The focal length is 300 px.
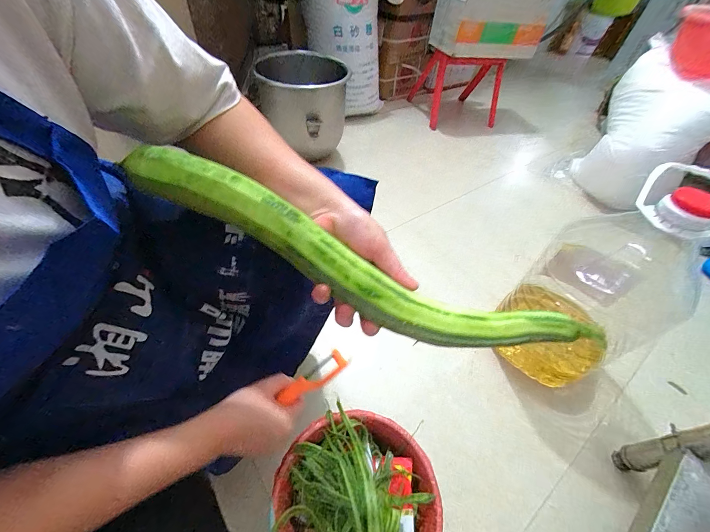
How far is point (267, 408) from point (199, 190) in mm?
260

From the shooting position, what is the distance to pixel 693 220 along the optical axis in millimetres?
486

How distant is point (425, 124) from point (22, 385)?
1.848 meters

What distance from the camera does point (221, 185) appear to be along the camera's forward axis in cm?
25.3

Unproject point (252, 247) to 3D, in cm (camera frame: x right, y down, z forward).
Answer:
(-13.4, -2.4, 39.1)

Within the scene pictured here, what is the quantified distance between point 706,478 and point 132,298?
3.058ft

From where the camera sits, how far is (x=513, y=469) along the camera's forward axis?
2.174 feet

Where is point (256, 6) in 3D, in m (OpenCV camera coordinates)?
(-0.402, -1.057, 1.225)

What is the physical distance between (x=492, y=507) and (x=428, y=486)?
311 millimetres

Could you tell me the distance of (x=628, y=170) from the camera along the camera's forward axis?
125.9 centimetres

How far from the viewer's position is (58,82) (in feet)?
0.666

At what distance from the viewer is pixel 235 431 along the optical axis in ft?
1.113

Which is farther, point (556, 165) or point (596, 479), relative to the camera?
point (556, 165)

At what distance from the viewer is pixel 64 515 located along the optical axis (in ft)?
0.822

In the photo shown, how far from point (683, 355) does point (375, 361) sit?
919 mm

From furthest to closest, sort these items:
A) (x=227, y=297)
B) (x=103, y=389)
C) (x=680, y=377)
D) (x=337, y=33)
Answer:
(x=337, y=33)
(x=680, y=377)
(x=227, y=297)
(x=103, y=389)

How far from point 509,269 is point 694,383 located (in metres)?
0.548

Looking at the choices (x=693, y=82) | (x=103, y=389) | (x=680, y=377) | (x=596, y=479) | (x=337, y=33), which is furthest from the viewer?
(x=337, y=33)

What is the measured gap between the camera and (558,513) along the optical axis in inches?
24.30

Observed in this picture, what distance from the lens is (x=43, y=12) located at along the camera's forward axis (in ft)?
0.597

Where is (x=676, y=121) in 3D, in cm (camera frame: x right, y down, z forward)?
(114.7, -51.7, 107.3)

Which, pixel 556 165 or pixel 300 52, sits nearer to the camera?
pixel 300 52

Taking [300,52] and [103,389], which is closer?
[103,389]
